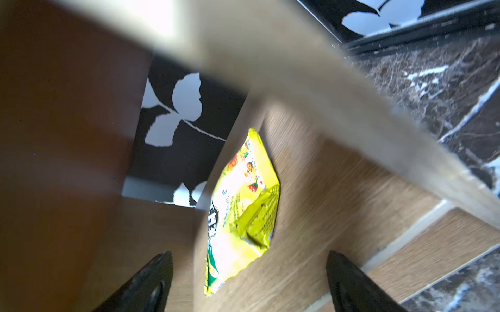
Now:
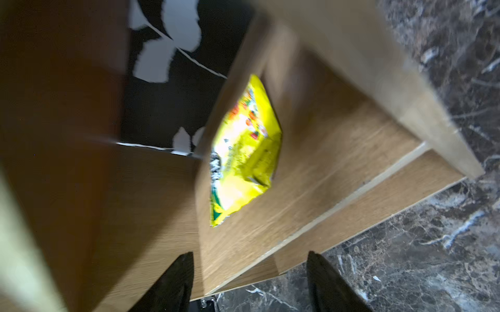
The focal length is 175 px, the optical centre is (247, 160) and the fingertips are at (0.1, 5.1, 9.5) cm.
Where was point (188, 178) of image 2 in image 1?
[189, 232]
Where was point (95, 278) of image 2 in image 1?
out of view
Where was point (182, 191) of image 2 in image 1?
[181, 247]
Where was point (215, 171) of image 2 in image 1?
[212, 227]
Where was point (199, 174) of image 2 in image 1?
[200, 228]
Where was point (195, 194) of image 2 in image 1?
[194, 251]
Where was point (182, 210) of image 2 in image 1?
[178, 271]
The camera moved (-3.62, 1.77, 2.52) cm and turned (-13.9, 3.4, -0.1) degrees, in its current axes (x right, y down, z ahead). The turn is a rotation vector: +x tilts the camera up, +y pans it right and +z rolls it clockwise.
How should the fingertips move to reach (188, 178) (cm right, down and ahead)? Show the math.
In image 1: (189, 232)
Lens distortion: small
With the camera's turn undone = (189, 232) rotated by (13.9, -3.4, 0.1) degrees = (181, 187)
Parallax in y = 187 − 178 = 9 px, too small to triangulate
Estimated depth ≈ 32.4 cm
Right of the camera ≈ -10.9 cm
Down from the camera ≈ 3.1 cm
From the fingertips = (right, down, depth) − fingertips = (-10.9, 3.1, 32.4) − (0.1, 5.1, 9.5) = (-11.0, -2.0, 22.9) cm
Between the fingers? no
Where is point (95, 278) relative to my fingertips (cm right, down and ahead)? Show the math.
In image 1: out of view, so can't triangulate
Estimated depth ≈ 19.4 cm
Right of the camera ≈ -16.9 cm
Down from the camera ≈ 12.2 cm
From the fingertips = (right, down, depth) − fingertips = (-16.9, 12.2, 19.4) − (0.1, 5.1, 9.5) = (-17.0, 7.1, 9.9) cm
Between the fingers? no
